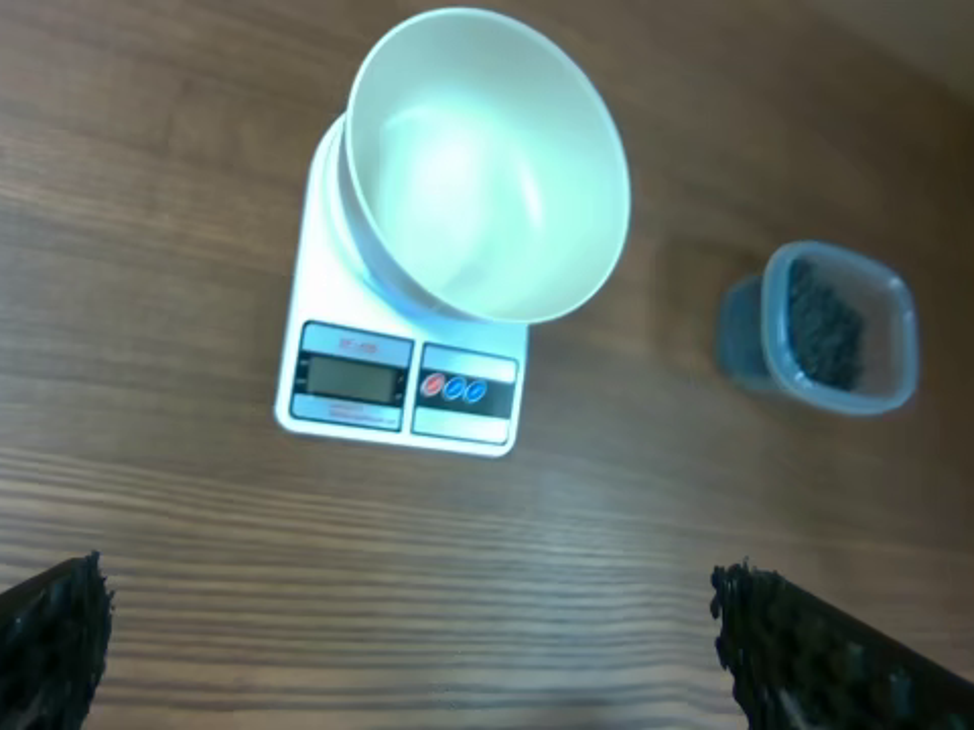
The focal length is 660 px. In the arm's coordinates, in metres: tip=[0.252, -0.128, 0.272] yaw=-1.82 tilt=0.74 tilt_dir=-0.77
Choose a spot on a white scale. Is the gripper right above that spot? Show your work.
White scale: pixel (398, 374)
Spot straight below the gripper: (205, 509)
Gap right in the picture ≈ 0.101 m
Gap up in the picture ≈ 0.078 m
Picture right, in the arm's axes = (cos(yaw), sin(yaw)) = (cos(-1.82), sin(-1.82)) = (-0.247, -0.969)
Picture up, in the arm's axes = (-sin(yaw), cos(yaw)) = (0.969, -0.247)
Move = gap right × picture right + gap up × picture up = 0.101 × (-0.247, -0.969) + 0.078 × (0.969, -0.247) = (0.051, -0.117) m
New position = tip + move = (0.252, -0.128) + (0.051, -0.117) = (0.303, -0.245) m
Distance to move = √(0.051² + (-0.117)²) = 0.128 m
Lined up (within 0.02 m)? 0.128 ≥ 0.02, so no
